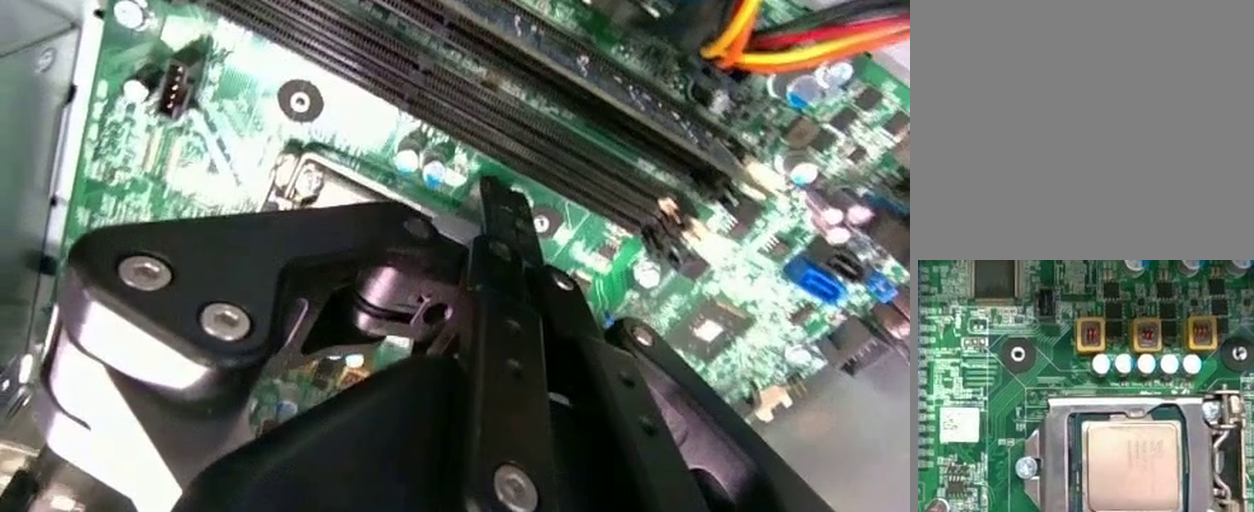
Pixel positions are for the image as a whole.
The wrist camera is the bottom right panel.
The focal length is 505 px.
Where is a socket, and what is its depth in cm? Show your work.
Pixel: (1134, 469)
Edges: (1042, 470), (1244, 465)
Apparent size = √((1244 - 1042)² + (470 - 465)²) = 202 px
Actual size ≈ 6.7 cm
Distance = focal length × actual size / apparent size = 505 × 6.7 / 202 = 16.8 cm
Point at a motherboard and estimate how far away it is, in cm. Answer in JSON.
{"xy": [1058, 306], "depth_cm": 17.3}
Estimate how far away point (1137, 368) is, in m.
0.165
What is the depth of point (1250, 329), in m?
0.171
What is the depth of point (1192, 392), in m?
0.169
